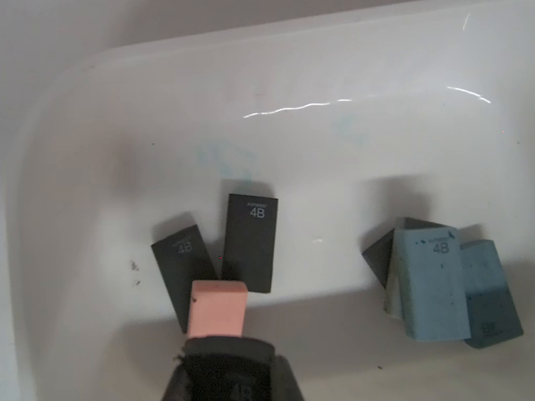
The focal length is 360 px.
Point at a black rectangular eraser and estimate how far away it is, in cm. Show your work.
Location: (251, 213)
Endpoints: (225, 241), (274, 245)
Apparent span = sqrt((274 - 225)^2 + (245 - 241)^2) = 49 px
True span ≈ 2.4 cm
Depth = focal length * true span / apparent span = 360 * 2.4 / 49 = 17.6 cm
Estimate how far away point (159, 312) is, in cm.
18.3
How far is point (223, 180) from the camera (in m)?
0.189
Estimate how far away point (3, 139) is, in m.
0.196
